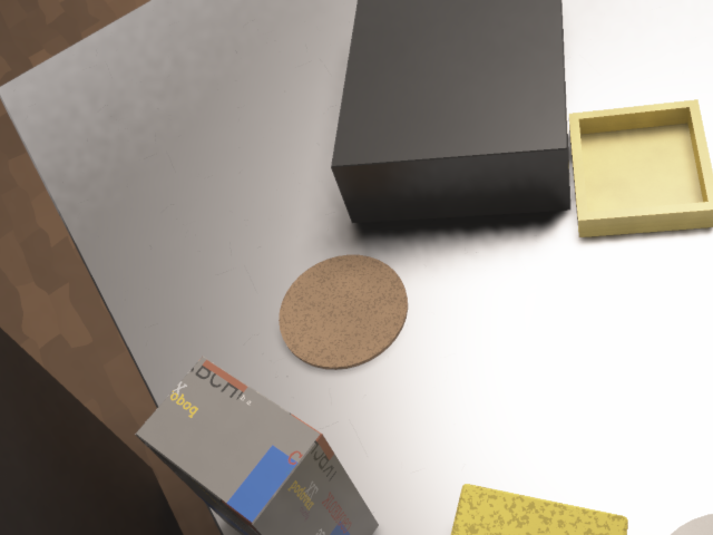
Query: Along the viewing direction, how far away is the tray at <643, 169>?
Result: About 691 mm from the camera.
Query: Find which of the coaster at <343, 312> and the box at <253, 459> lies farther from the camera.
Result: It's the coaster.
Query: Need depth of the surface at <363, 107> from the camera.
Result: Maybe 704 mm.
